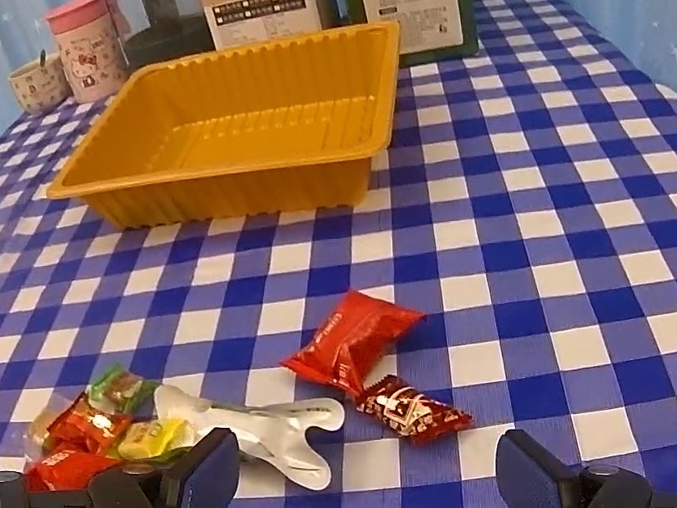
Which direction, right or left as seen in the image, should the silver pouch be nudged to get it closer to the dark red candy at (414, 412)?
right

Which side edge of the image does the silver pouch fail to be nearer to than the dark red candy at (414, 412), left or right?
right

